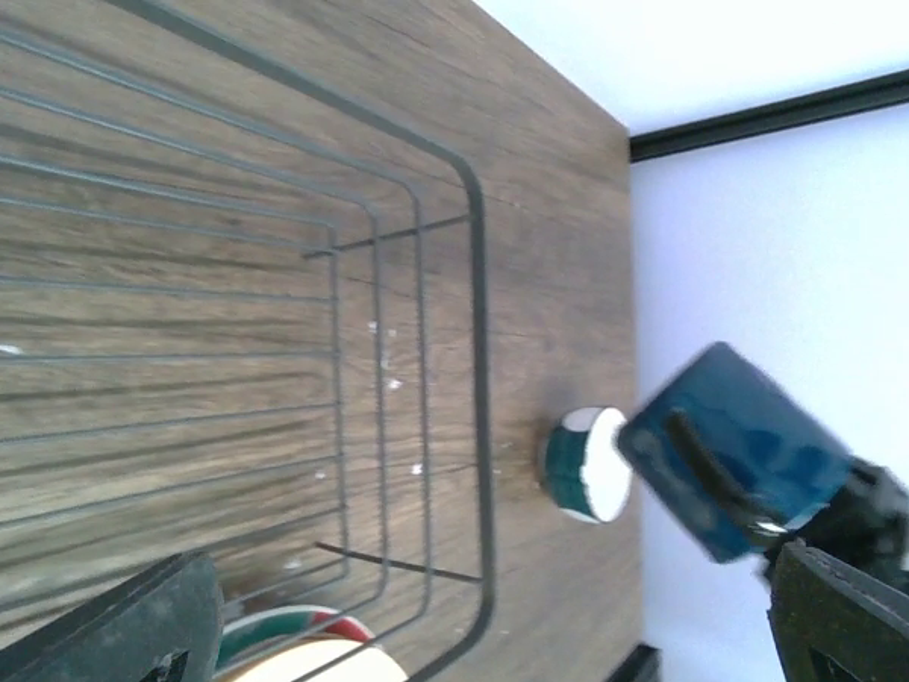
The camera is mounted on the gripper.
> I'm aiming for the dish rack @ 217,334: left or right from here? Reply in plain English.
That's left.
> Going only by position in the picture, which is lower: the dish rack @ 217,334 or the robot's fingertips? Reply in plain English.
In the picture, the robot's fingertips appear lower than the dish rack @ 217,334.
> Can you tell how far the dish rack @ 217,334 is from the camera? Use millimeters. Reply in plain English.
It's roughly 310 mm from the lens.
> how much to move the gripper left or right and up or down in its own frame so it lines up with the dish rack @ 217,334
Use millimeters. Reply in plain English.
It's 144 mm left and 42 mm down in the gripper's frame.
